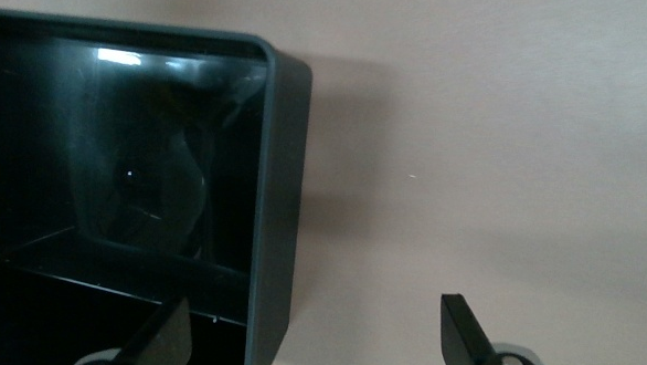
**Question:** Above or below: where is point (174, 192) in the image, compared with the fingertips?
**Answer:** above

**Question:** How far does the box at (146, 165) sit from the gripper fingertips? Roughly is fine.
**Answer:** 0.24 metres

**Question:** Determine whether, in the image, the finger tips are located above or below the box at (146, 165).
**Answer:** below

